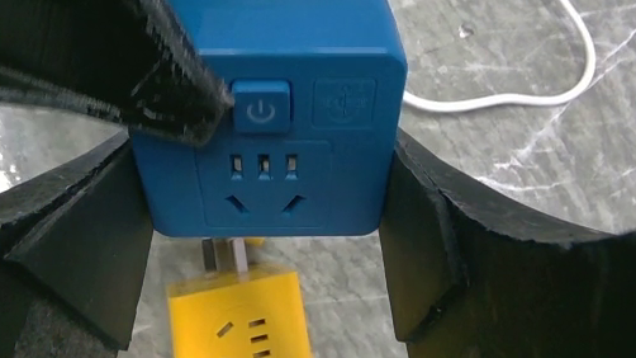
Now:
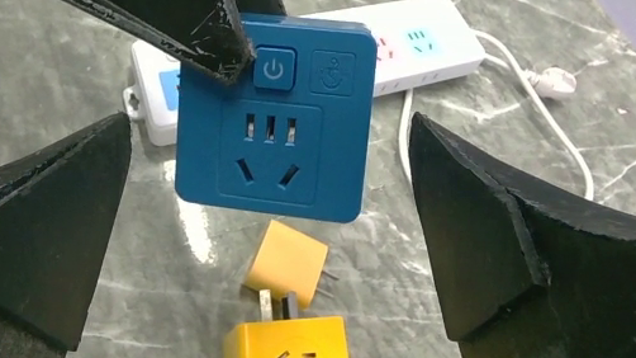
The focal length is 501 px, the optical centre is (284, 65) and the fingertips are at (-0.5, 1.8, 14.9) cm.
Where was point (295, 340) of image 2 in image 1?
[241, 309]
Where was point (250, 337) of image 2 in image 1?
[189, 308]
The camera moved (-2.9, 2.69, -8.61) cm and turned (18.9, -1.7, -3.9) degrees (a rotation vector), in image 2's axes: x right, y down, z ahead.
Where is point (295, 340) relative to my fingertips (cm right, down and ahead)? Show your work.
Match in image 1: (241, 309)
Lens distortion: small
With the camera's turn undone = (241, 309) rotated by (-18.9, 1.7, 3.9) degrees = (219, 558)
Shift in y = 558 - 340 = 218 px
Pixels from centre = 558 - 65 = 493 px
Depth = (focal length × move down - pixels from centre × move ahead) / shift = (501 × 2.69 - 493 × (-8.61)) / 218 = (1347.69 - (-4244.73)) / 218 = 5592.42 / 218 = 25.7 cm
Right of the camera ≈ 0.6 cm
Down from the camera ≈ 14.3 cm
From the fingertips = (right, down, depth) - fingertips = (0.6, 14.3, 25.7) - (-0.5, 1.8, 14.9) = (1.1, 12.5, 10.8) cm
Is that point where the fingertips would close? no
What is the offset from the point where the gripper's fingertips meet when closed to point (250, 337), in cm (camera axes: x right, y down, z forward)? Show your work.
Match in image 1: (189, 308)
Lens distortion: small
With the camera's turn undone = (189, 308) rotated by (-18.9, 1.7, 3.9) degrees = (155, 550)
Shift in y = 550 - 337 = 213 px
Pixels from centre = 550 - 65 = 485 px
Depth = (focal length × move down - pixels from centre × move ahead) / shift = (501 × 2.69 - 485 × (-8.61)) / 213 = (1347.69 - (-4175.85)) / 213 = 5523.54 / 213 = 25.9 cm
Right of the camera = (x - centre x) × depth / focal length = (250 - 284) × 25.9 / 501 = -1.8 cm
Down from the camera = (y - centre y) × depth / focal length = (337 - 65) × 25.9 / 501 = 14.1 cm
From the fingertips = (right, down, depth) - fingertips = (-1.8, 14.1, 25.9) - (-0.5, 1.8, 14.9) = (-1.3, 12.3, 11.0) cm
Is that point where the fingertips would close? no
